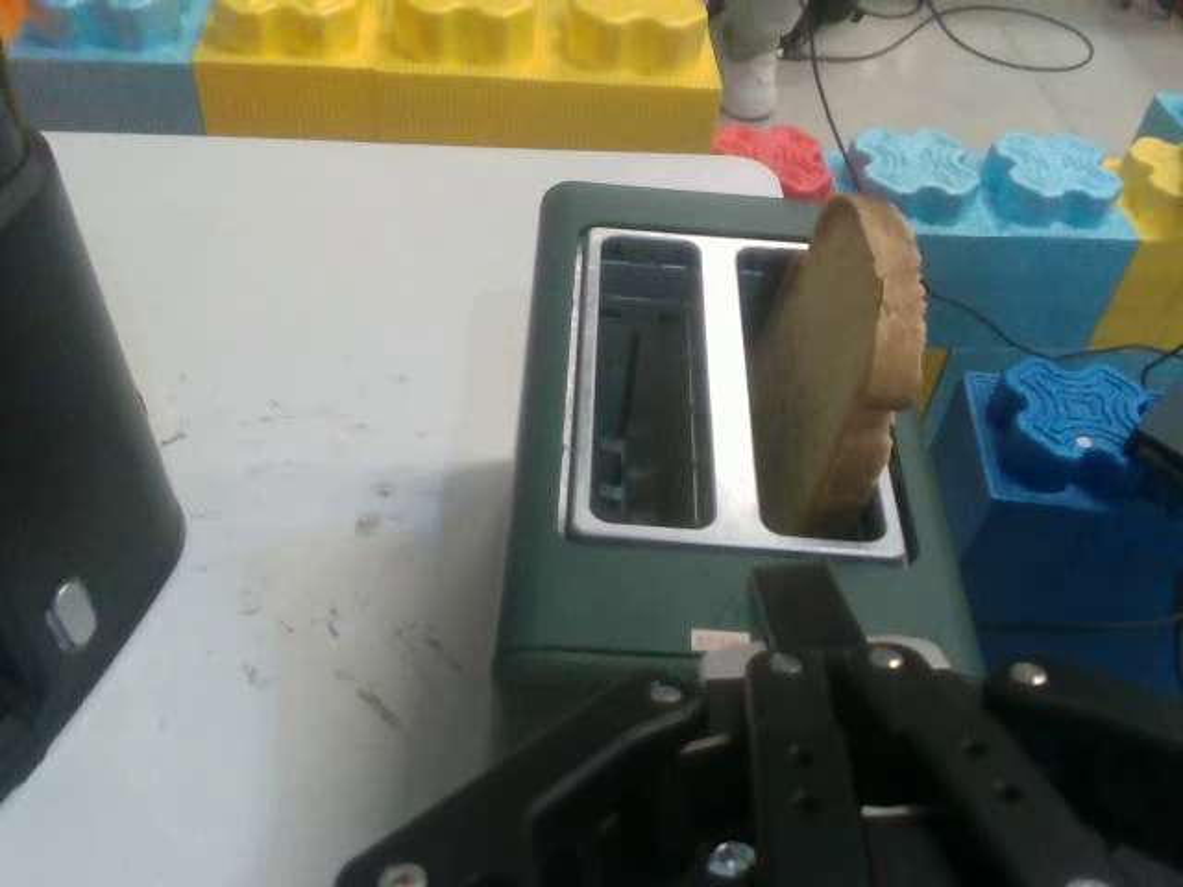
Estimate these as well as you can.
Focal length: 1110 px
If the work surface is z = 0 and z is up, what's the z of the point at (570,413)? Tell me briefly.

Its height is 157 millimetres.

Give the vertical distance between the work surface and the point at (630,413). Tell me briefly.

Its height is 78 millimetres.

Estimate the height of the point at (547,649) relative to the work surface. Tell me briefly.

It's 158 millimetres up.

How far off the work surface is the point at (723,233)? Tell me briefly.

It's 162 millimetres up.

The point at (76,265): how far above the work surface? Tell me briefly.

Its height is 154 millimetres.

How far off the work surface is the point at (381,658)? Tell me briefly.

Its height is 0 millimetres.

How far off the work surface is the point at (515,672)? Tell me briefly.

It's 154 millimetres up.

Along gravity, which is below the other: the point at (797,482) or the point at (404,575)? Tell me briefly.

The point at (404,575) is lower.

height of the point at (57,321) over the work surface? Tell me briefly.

Its height is 144 millimetres.

